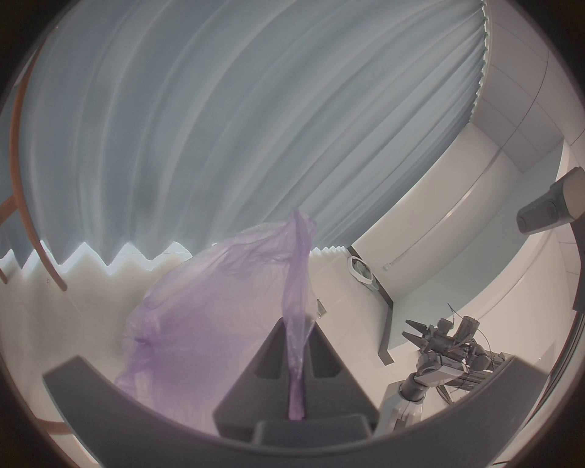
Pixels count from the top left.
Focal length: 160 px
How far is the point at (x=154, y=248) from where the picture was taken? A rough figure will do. 48 cm
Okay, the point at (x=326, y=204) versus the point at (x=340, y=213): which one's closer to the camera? The point at (x=326, y=204)
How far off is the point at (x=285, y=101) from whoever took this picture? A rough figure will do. 33 cm
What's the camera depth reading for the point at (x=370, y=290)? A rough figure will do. 173 cm
